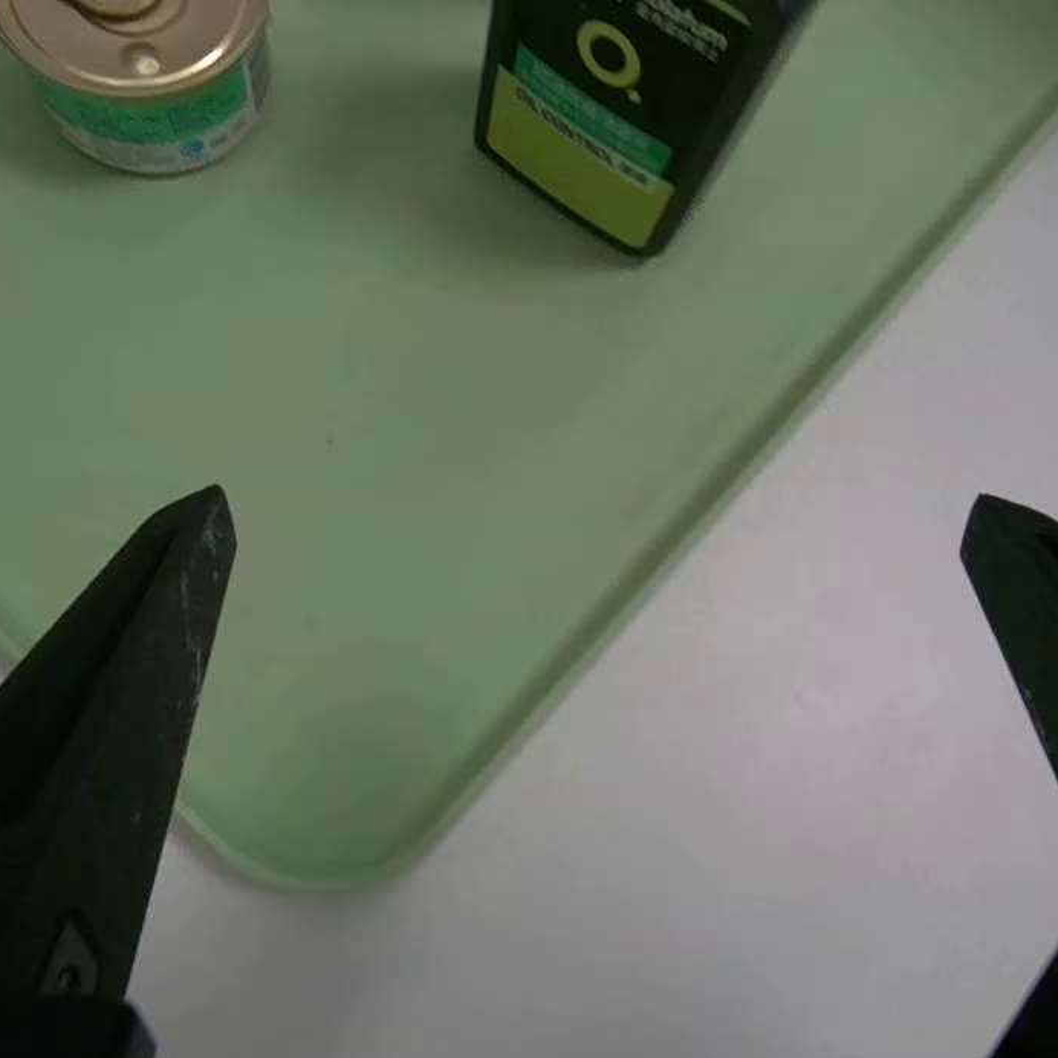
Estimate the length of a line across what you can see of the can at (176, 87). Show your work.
Real span ≈ 5.5 cm
Edges: (37, 87), (268, 87)
Span in pixels = 268 - 37 = 231 px
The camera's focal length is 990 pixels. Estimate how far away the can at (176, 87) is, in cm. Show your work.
Distance = focal length × real span / span in pixels = 990 × 5.5 / 231 = 23.6 cm
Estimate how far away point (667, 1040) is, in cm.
23.7
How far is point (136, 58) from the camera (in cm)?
23.3
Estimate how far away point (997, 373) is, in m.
0.291
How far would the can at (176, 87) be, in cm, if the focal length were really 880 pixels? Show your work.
Distance = focal length × real span / span in pixels = 880 × 5.5 / 231 = 21.0 cm
